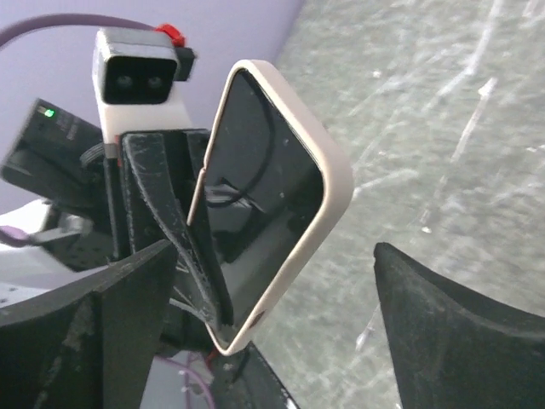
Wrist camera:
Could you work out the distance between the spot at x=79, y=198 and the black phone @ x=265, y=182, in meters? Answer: 0.206m
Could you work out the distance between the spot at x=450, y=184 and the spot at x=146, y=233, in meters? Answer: 0.304m
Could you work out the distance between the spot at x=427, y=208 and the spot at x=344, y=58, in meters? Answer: 0.329m
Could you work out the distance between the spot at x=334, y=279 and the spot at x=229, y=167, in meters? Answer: 0.325m
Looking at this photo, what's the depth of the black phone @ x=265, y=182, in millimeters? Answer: 147mm
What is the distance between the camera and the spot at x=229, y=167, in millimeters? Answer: 172mm
